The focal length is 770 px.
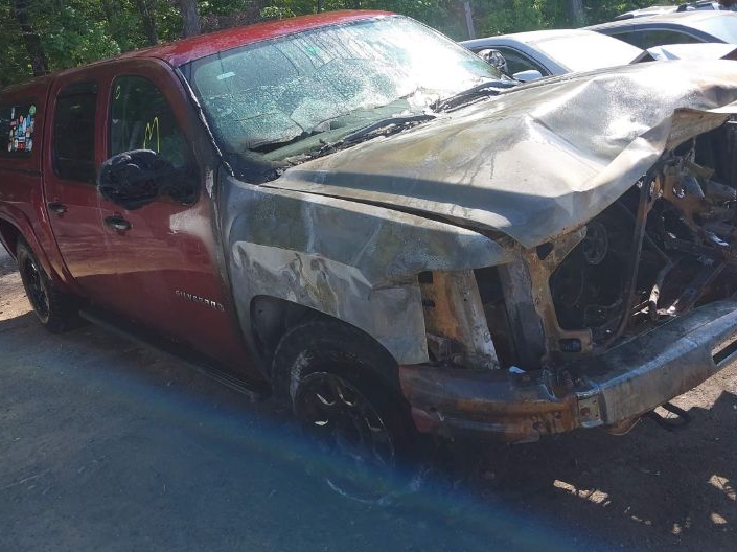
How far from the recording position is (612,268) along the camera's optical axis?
10.9 ft

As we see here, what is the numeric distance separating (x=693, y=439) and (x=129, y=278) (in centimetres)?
306

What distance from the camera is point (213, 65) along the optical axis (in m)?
3.86

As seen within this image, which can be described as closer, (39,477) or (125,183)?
(125,183)

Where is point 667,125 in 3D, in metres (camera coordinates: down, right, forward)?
(-0.57, 1.14, 2.94)

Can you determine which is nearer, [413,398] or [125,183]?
[413,398]

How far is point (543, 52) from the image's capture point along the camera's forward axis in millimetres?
7573

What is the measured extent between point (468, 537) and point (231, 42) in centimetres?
272

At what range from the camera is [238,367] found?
3895mm

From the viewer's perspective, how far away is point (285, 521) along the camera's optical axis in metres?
3.40

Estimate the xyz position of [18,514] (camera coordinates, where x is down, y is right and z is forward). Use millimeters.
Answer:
(1178, -1729, 3817)

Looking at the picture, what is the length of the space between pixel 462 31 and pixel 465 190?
17.4 meters

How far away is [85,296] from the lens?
5.37 meters

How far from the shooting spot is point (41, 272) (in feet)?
19.3

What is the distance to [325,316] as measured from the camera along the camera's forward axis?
3123mm

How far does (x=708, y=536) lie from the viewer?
2887mm

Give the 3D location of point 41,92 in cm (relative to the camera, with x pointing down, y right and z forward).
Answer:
(-125, -223, 520)

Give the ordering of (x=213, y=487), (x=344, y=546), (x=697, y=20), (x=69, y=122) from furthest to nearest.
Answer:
(x=697, y=20) → (x=69, y=122) → (x=213, y=487) → (x=344, y=546)

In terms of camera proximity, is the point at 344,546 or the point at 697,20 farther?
the point at 697,20

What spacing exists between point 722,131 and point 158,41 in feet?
49.2

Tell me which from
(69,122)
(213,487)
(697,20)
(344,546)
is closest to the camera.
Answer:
(344,546)

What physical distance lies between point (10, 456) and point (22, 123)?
7.79ft

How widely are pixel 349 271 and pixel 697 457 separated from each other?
1.79 meters
